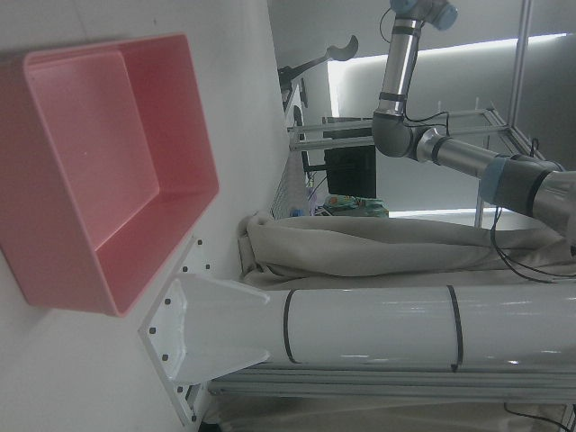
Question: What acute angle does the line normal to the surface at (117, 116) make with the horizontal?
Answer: 90°.

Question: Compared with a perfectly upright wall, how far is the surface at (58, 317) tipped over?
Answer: 90°.

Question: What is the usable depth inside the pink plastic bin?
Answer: 99 mm.

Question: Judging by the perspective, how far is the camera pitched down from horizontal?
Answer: 11°.

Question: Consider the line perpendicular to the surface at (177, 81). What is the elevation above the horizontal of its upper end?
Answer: 1°.

